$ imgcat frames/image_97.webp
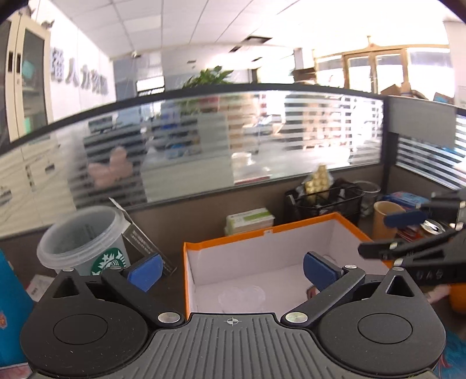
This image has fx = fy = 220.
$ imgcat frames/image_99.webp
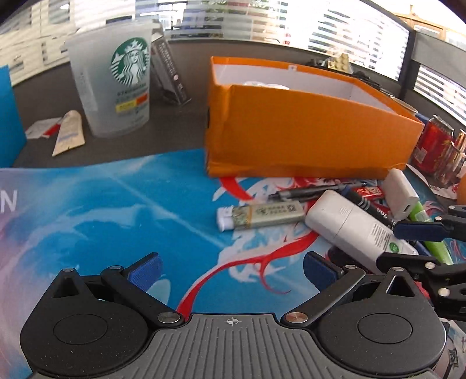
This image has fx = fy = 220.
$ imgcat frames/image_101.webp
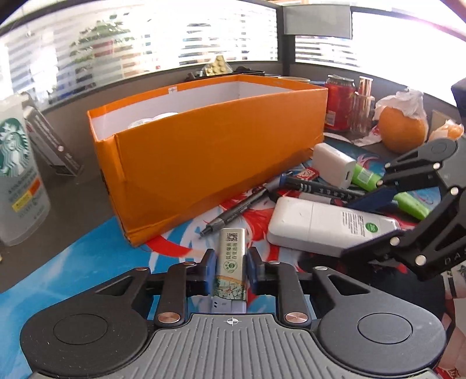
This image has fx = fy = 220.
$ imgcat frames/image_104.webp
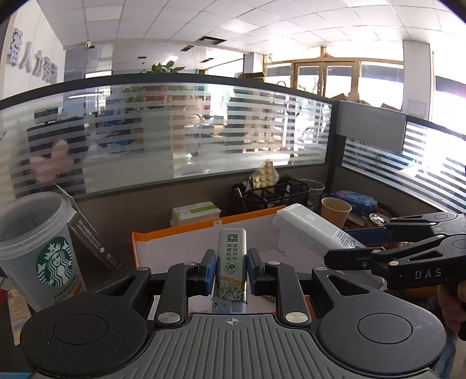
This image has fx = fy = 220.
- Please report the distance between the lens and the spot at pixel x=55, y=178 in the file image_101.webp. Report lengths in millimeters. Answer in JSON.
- {"value_mm": 306}
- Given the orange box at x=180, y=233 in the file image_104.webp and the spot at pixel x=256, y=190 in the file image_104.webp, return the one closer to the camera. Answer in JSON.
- {"value": "orange box at x=180, y=233 in the file image_104.webp"}
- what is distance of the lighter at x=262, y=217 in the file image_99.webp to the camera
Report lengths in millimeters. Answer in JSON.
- {"value_mm": 191}
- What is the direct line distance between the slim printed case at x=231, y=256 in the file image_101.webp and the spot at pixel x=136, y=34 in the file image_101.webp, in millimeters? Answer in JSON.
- {"value_mm": 476}
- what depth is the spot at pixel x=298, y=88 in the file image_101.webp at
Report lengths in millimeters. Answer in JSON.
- {"value_mm": 293}
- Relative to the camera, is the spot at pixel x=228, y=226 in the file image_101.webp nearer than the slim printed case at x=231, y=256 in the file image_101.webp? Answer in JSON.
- {"value": false}
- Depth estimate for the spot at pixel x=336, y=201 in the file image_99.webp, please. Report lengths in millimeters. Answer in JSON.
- {"value_mm": 200}
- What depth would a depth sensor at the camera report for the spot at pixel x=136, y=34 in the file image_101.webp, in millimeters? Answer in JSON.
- {"value_mm": 322}
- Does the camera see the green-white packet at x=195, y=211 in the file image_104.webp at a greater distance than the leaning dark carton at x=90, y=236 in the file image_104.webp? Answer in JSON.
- {"value": true}
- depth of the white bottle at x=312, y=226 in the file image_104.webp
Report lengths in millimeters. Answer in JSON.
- {"value_mm": 192}
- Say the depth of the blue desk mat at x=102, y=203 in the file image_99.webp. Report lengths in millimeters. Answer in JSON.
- {"value_mm": 197}
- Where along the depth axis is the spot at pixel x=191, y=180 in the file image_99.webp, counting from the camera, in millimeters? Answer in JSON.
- {"value_mm": 232}
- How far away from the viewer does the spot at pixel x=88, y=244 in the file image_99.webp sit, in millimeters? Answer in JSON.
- {"value_mm": 162}
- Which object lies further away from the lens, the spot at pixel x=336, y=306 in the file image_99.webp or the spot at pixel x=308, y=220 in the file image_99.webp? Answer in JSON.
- {"value": "spot at pixel x=308, y=220 in the file image_99.webp"}
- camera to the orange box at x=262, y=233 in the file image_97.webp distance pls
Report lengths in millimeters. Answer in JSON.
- {"value_mm": 365}
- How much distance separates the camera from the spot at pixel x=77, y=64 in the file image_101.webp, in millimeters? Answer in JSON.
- {"value_mm": 273}
